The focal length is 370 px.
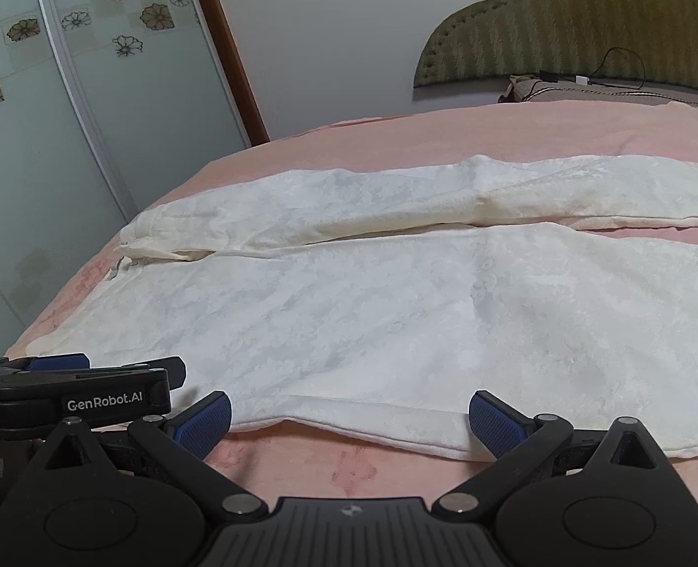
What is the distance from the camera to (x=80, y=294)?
0.40m

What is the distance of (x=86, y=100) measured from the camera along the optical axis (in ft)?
2.72

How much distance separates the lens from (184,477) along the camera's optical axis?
0.201 feet

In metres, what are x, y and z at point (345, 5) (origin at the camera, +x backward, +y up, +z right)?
(-1.206, 1.153, -0.020)

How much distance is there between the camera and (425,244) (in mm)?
257

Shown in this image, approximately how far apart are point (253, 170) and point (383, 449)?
58.6cm

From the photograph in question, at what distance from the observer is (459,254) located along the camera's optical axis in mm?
236

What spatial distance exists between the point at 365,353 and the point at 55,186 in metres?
1.04

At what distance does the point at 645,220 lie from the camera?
0.727 ft

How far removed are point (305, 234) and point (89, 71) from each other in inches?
45.41

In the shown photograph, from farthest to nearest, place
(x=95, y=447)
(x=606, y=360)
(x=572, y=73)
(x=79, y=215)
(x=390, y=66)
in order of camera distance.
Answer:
1. (x=390, y=66)
2. (x=572, y=73)
3. (x=79, y=215)
4. (x=606, y=360)
5. (x=95, y=447)

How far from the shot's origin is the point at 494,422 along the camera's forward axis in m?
0.11

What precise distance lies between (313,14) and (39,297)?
1444mm

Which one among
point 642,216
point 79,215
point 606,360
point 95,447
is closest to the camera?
point 95,447

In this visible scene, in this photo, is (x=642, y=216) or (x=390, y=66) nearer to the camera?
(x=642, y=216)

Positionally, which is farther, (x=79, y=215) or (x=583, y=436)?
(x=79, y=215)

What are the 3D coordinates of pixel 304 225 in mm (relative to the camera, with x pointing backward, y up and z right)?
(-303, 48, -36)

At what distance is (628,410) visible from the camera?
12.4cm

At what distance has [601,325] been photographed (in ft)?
0.53

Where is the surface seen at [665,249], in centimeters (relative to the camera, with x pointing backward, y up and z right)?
(-19.0, 2.9, 22.3)

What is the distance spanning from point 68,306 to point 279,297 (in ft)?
1.14

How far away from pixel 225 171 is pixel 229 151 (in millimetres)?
958

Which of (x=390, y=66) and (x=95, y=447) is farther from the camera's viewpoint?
(x=390, y=66)
